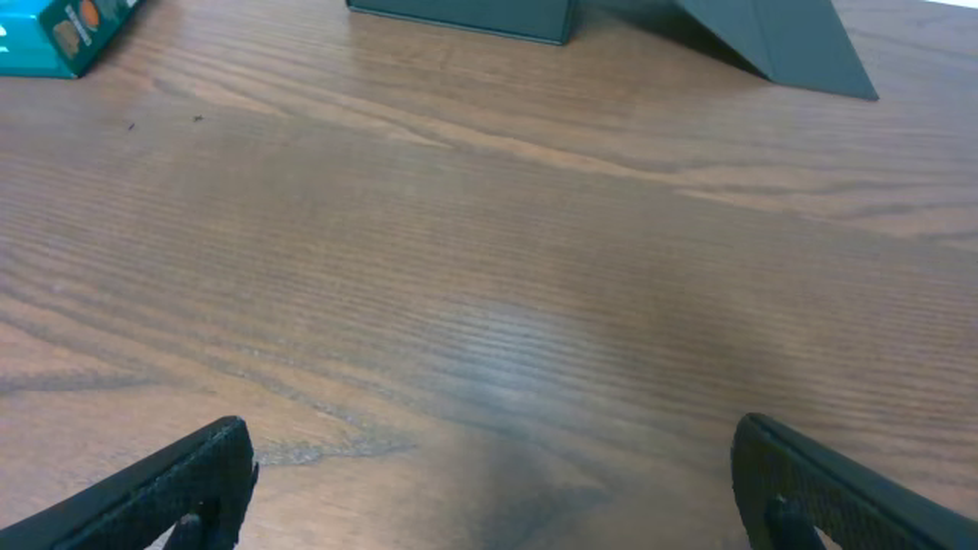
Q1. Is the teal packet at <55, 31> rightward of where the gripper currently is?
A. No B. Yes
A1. A.

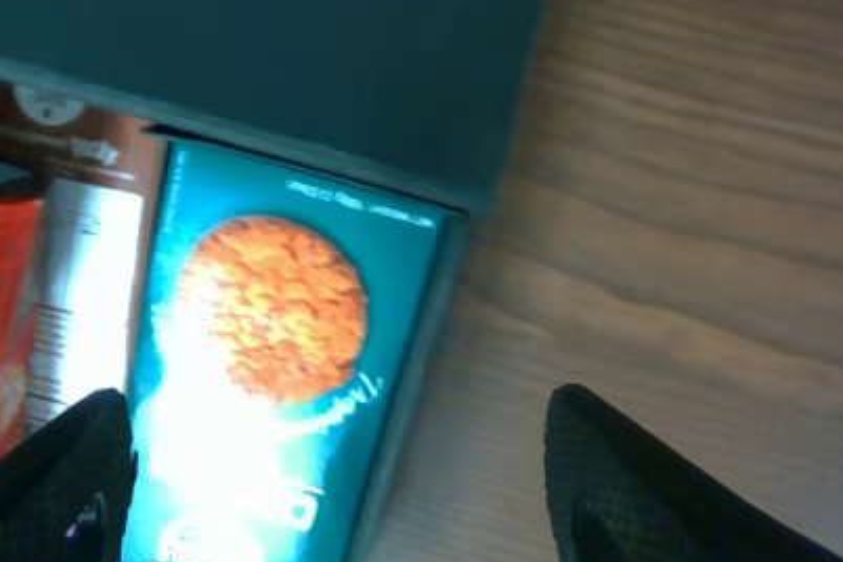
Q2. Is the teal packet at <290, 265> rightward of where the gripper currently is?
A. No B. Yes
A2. A.

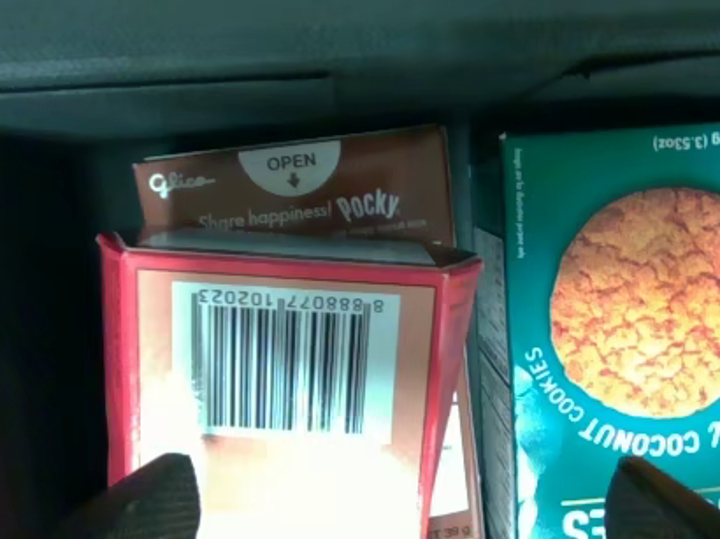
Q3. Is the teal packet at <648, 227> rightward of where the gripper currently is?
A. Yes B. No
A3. A.

